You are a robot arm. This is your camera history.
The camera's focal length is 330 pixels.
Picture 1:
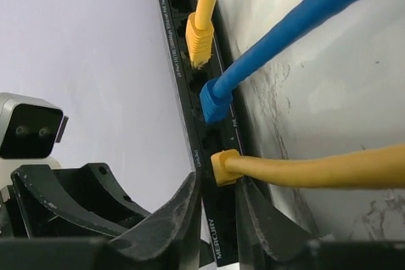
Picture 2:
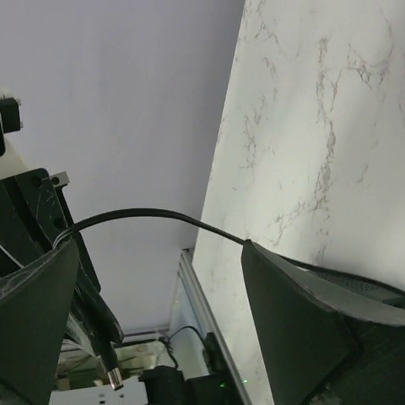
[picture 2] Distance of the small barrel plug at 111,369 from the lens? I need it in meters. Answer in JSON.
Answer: {"estimate_m": 0.164}
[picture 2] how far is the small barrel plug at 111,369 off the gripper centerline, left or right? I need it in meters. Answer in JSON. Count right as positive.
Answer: {"right_m": -0.024}
